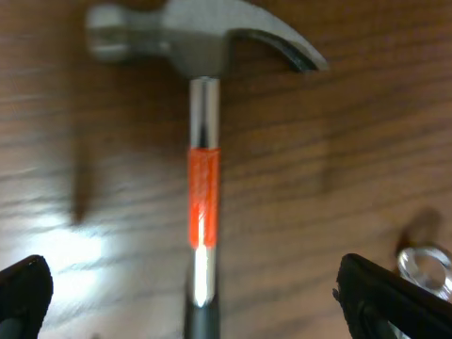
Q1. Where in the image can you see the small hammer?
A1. (205, 151)

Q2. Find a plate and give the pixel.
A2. The camera can't see the plate from here.

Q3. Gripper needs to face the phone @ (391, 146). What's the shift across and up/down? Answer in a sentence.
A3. This image doesn't seem to have a phone in it.

